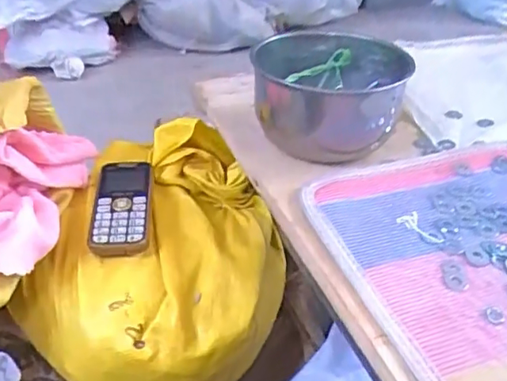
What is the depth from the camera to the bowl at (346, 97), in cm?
60.5
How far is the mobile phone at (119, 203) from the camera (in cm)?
54.9
